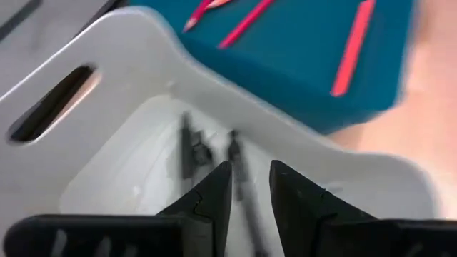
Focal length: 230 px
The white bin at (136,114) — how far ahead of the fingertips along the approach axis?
8.6 centimetres
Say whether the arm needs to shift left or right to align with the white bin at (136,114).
left
